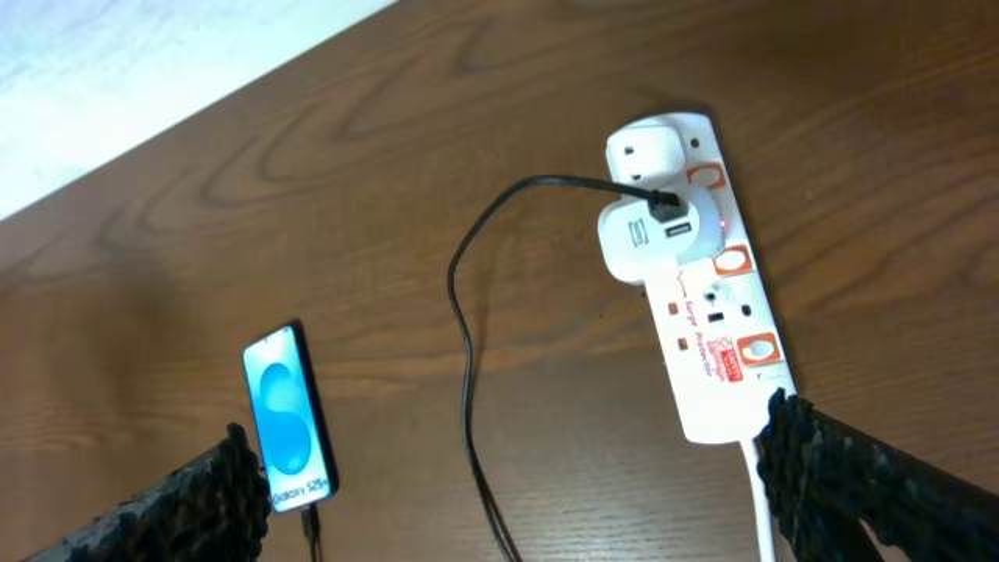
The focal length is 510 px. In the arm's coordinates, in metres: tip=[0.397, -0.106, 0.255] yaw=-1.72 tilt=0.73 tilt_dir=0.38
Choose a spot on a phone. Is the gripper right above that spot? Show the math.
Phone: pixel (292, 436)
Going straight down, the gripper lands at: (660, 400)
Error right in the picture ≈ -0.317 m
Error up in the picture ≈ -0.041 m
Picture right, in the arm's axes = (cos(yaw), sin(yaw)) = (cos(-1.72), sin(-1.72)) = (-0.149, -0.989)
Picture up, in the arm's axes = (-sin(yaw), cos(yaw)) = (0.989, -0.149)
Move = error right × picture right + error up × picture up = -0.317 × (-0.149, -0.989) + (-0.041) × (0.989, -0.149) = (0.007, 0.320) m
Target = tip + move = (0.397, -0.106) + (0.007, 0.320) = (0.404, 0.214) m
Length of the move = √(0.007² + 0.320²) = 0.320 m
Lined up (within 0.02 m)? 0.320 ≥ 0.02, so no
